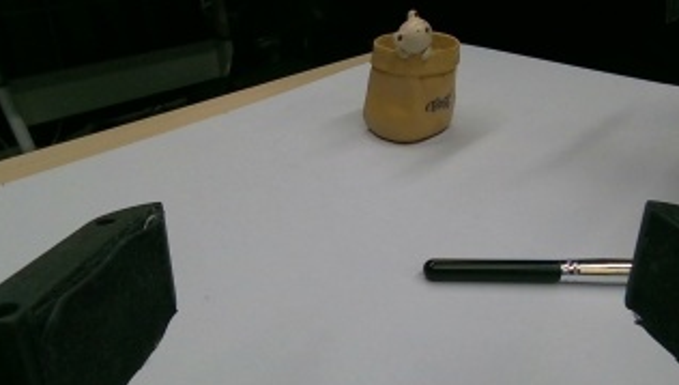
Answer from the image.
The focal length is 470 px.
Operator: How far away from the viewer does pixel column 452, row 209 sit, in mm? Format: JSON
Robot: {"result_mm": 322}
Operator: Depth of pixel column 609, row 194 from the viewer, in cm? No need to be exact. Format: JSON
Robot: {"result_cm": 33}
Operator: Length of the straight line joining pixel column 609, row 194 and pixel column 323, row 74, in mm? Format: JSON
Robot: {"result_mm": 394}
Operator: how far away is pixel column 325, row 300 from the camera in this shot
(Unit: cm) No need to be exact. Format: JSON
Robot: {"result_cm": 25}
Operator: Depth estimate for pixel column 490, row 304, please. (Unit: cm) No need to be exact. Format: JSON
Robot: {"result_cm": 24}
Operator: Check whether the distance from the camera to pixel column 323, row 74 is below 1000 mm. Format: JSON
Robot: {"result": true}
